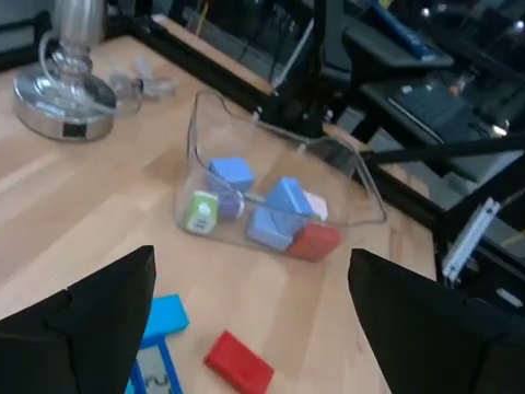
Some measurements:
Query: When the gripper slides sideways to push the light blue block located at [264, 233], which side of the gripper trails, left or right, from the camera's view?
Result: Left.
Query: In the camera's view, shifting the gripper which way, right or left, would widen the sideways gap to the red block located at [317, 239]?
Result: Left.
